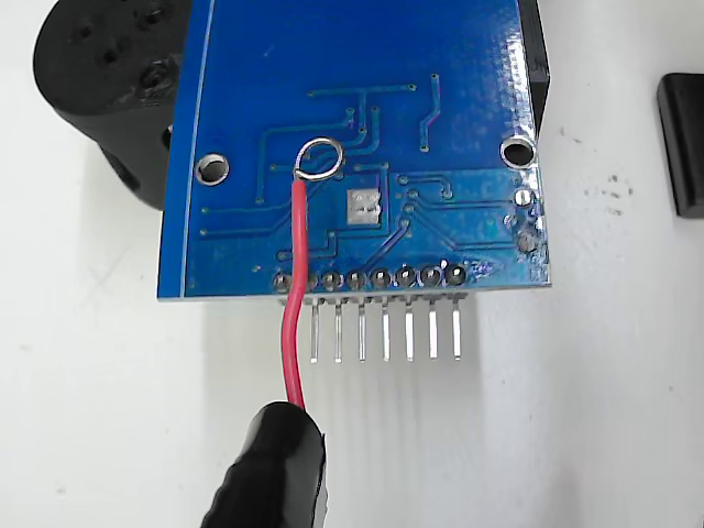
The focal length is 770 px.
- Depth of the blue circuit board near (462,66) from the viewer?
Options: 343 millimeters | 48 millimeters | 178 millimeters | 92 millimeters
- 178 millimeters
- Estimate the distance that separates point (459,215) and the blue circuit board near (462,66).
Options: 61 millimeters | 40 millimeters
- 40 millimeters
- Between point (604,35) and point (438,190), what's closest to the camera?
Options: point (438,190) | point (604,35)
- point (438,190)
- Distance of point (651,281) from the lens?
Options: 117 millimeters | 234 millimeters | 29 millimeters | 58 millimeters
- 234 millimeters
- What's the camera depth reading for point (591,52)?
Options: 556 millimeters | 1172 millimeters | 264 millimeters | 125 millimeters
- 264 millimeters
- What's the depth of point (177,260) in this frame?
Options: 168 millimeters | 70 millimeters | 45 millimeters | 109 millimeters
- 168 millimeters
